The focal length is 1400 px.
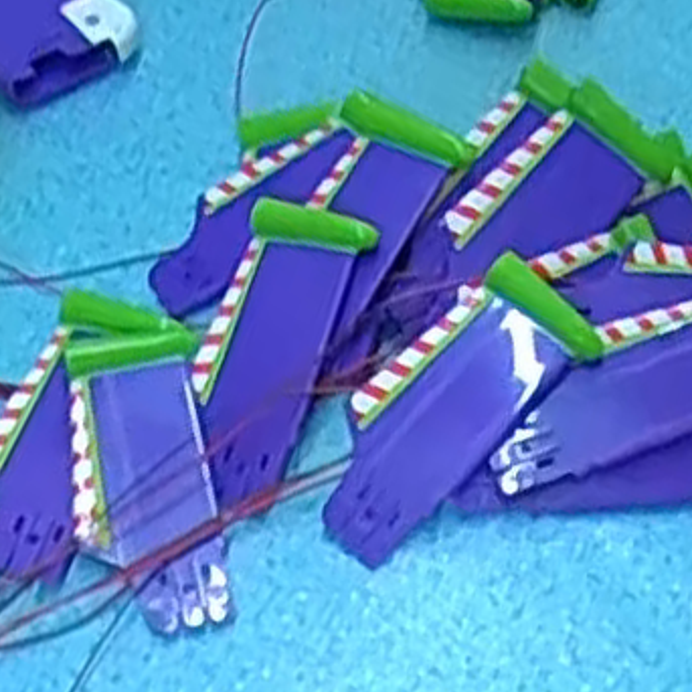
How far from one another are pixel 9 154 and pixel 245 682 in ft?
0.667

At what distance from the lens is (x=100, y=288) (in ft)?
1.418

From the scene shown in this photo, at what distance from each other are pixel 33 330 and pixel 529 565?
16.5 cm

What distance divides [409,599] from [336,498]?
35mm

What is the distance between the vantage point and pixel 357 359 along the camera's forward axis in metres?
0.397

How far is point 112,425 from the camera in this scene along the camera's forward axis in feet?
1.290

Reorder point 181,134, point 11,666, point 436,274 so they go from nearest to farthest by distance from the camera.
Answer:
1. point 11,666
2. point 436,274
3. point 181,134

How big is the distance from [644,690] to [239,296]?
159mm

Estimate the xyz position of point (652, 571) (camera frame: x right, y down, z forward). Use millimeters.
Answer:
(83, 61, 369)

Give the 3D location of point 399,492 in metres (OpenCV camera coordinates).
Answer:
(0.015, 0.040, 0.378)

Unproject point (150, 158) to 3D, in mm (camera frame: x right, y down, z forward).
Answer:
(-64, -61, 469)

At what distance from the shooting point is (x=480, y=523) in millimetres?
380

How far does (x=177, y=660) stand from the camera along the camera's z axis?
1.189ft

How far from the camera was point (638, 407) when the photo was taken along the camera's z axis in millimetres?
378

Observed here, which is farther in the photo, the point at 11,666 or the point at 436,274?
the point at 436,274

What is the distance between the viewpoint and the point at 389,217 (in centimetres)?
40.6

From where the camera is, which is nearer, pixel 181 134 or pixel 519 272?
pixel 519 272

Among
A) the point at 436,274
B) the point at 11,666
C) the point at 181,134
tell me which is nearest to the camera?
the point at 11,666

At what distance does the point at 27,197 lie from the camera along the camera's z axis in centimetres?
45.8

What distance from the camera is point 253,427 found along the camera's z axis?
0.390 metres

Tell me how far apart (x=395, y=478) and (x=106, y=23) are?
0.200 m
